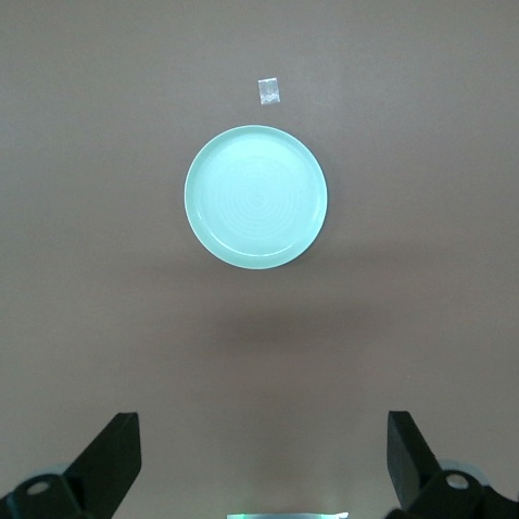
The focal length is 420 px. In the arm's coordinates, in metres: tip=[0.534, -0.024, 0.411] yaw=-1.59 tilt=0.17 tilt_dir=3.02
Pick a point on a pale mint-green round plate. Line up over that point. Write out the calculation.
Pale mint-green round plate: pixel (255, 190)
Spot straight below the gripper: (288, 230)
Offset right in the picture ≈ -0.042 m
Offset up in the picture ≈ 0.054 m
Picture right, in the arm's axes = (cos(yaw), sin(yaw)) = (cos(-1.59), sin(-1.59)) = (-0.019, -1.000)
Picture up, in the arm's axes = (-sin(yaw), cos(yaw)) = (1.000, -0.019)
Move = offset right × picture right + offset up × picture up = -0.042 × (-0.019, -1.000) + 0.054 × (1.000, -0.019) = (0.055, 0.041) m
Target = tip + move = (0.534, -0.024) + (0.055, 0.041) = (0.589, 0.017) m
Length of the move = √(0.055² + 0.041²) = 0.069 m
Lined up before the move (within 0.02 m)? 0.069 ≥ 0.02, so no
